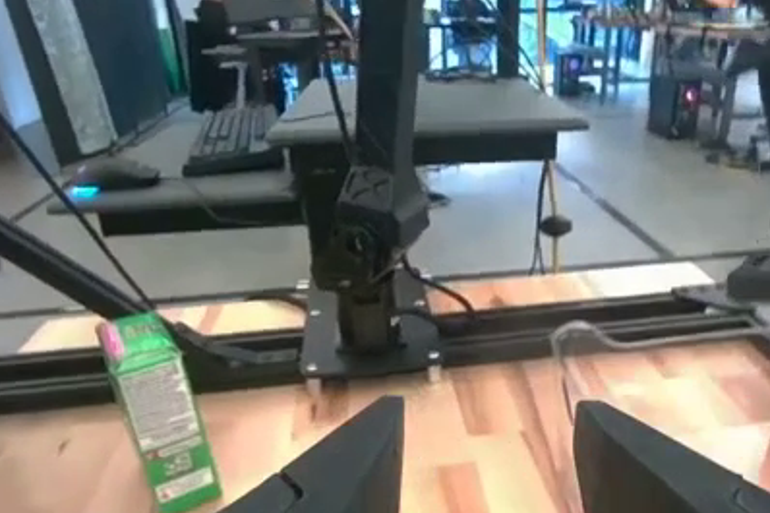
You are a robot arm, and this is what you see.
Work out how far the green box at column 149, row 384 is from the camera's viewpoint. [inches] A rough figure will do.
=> It's 15 in away.
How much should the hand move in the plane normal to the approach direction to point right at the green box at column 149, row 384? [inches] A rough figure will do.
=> Shift 8 in to the left and 5 in down.
